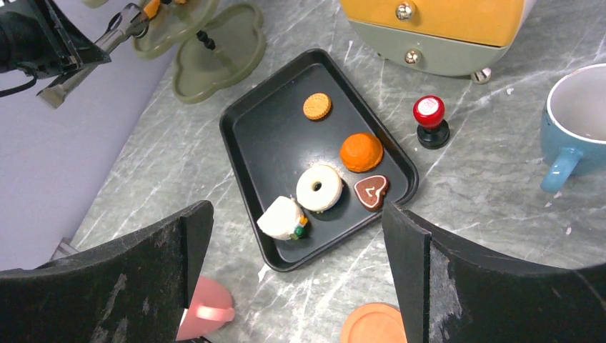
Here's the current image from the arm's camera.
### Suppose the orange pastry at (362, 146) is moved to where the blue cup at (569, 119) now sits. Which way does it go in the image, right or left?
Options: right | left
right

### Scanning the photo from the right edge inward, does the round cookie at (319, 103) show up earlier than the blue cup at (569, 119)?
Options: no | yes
no

